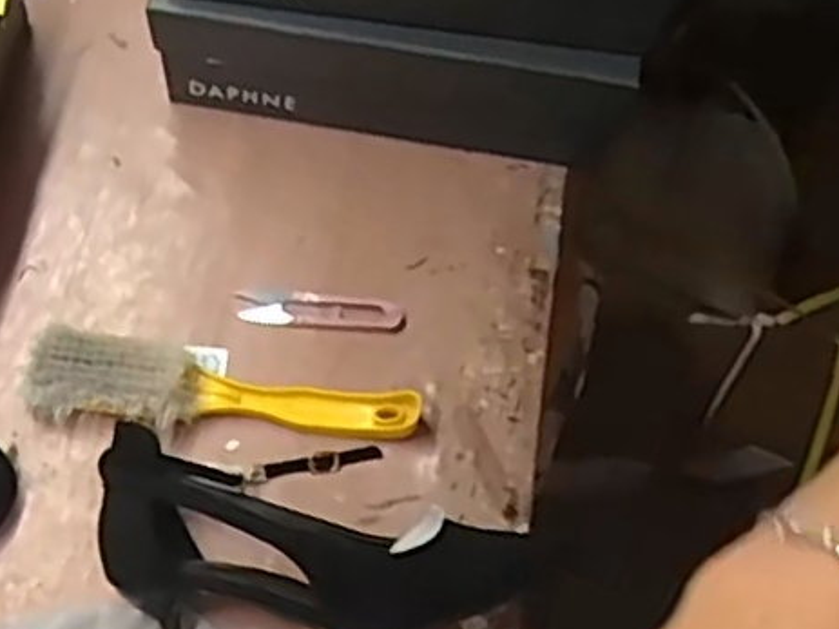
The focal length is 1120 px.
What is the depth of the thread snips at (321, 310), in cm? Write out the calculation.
Edge pixels: (237, 307), (407, 316)
Actual size across the line of sight: about 10.6 cm
Size in the image = sqrt((407 - 237)^2 + (316 - 307)^2) = 170 px
Distance = focal length * actual size / size in the image = 1120 * 10.6 / 170 = 69.8 cm
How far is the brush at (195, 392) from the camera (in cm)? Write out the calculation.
Edge pixels: (24, 371), (426, 407)
Actual size across the line of sight: about 23.6 cm
Size in the image = sqrt((426 - 24)^2 + (407 - 371)^2) = 404 px
Distance = focal length * actual size / size in the image = 1120 * 23.6 / 404 = 65.4 cm
